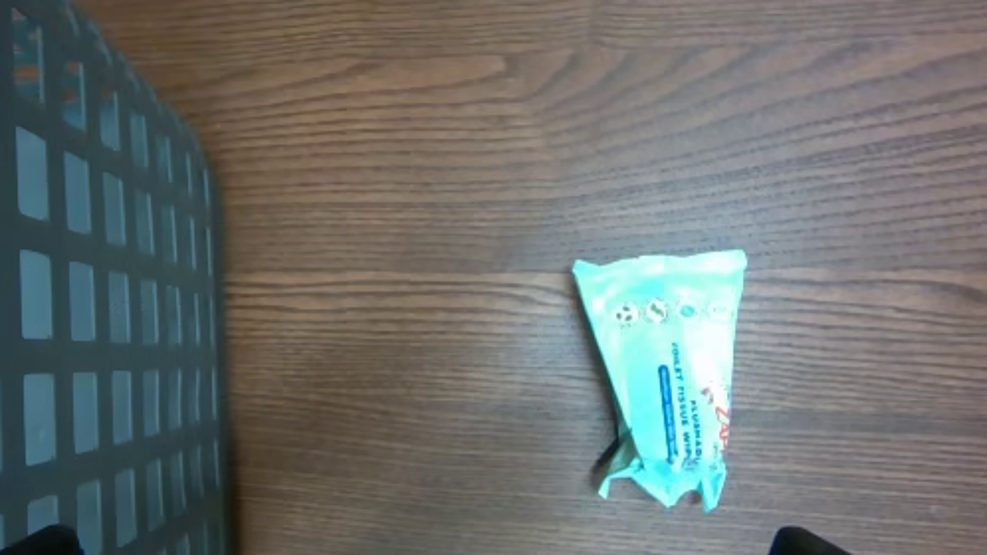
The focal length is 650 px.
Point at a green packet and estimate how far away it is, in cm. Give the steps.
Location: (658, 300)
Edges: (659, 257), (676, 500)
Span in the image = √((676 − 659)² + (500 − 257)²) = 244 px
True span ≈ 12.4 cm
Depth = focal length × true span ÷ span in the image = 650 × 12.4 ÷ 244 = 33.0 cm
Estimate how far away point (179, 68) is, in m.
0.389
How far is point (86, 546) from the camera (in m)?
0.090
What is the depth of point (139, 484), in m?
0.250
